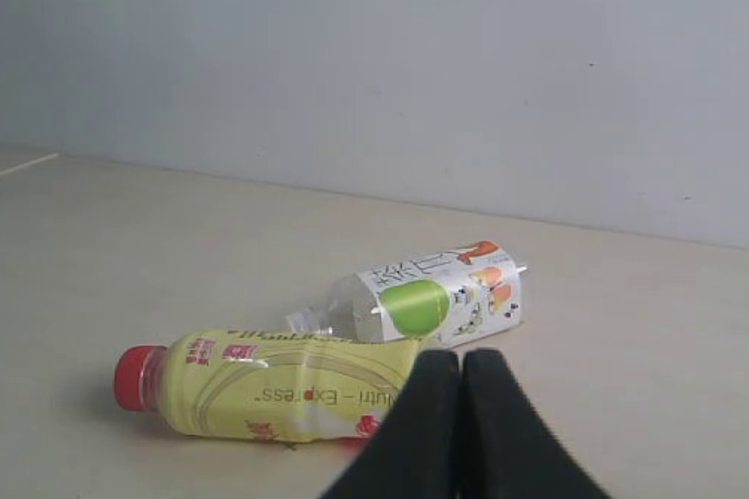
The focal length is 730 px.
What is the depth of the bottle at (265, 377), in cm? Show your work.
Real span ≈ 6.3 cm
Opposite edges: (262, 440), (268, 333)
Span in pixels = √((268 - 262)² + (440 - 333)²) = 107 px
Depth = focal length · real span / span in pixels = 730 · 6.3 / 107 = 43.0 cm
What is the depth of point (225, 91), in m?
0.88
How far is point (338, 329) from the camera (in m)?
0.52
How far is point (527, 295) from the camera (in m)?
0.62
